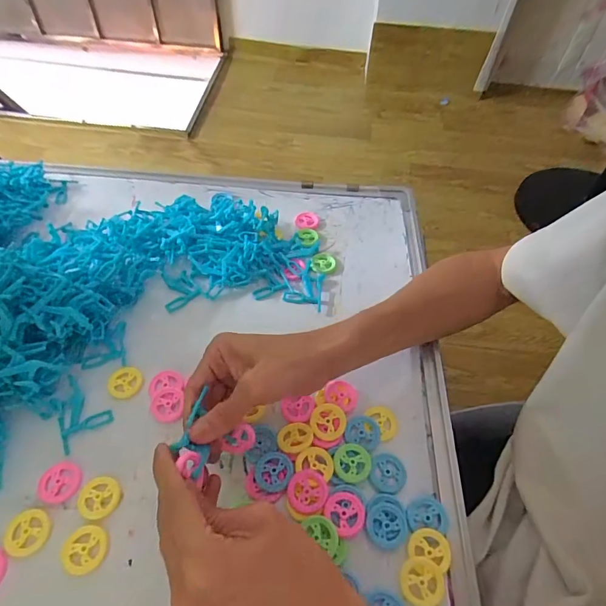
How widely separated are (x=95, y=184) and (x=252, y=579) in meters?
0.517

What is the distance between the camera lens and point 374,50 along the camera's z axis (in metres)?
1.682

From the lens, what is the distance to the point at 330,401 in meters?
0.365

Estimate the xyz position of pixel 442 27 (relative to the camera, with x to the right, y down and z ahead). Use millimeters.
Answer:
(553, -1087, 1635)

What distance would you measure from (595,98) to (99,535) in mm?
1965

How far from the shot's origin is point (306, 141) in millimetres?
1539

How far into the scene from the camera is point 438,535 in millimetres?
299

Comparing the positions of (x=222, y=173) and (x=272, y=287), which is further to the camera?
(x=222, y=173)

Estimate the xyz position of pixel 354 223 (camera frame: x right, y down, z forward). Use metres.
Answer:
(0.066, -0.102, 0.528)

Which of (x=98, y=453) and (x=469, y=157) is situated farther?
(x=469, y=157)

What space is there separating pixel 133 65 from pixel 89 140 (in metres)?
0.666

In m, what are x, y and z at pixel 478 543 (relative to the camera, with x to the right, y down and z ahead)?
(0.152, 0.208, 0.358)

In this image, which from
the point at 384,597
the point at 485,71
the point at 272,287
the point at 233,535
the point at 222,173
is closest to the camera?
the point at 233,535

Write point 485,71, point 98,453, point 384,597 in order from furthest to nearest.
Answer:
1. point 485,71
2. point 98,453
3. point 384,597

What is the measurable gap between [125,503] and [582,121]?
191.2 cm

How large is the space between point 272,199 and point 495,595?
0.479m

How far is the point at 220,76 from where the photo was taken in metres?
1.733

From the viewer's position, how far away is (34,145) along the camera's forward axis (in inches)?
61.34

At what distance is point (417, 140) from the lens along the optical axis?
1.569m

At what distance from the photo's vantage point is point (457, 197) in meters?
1.408

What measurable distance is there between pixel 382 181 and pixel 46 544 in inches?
54.75

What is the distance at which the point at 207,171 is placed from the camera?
145.0cm

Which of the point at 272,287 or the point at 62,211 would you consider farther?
the point at 62,211
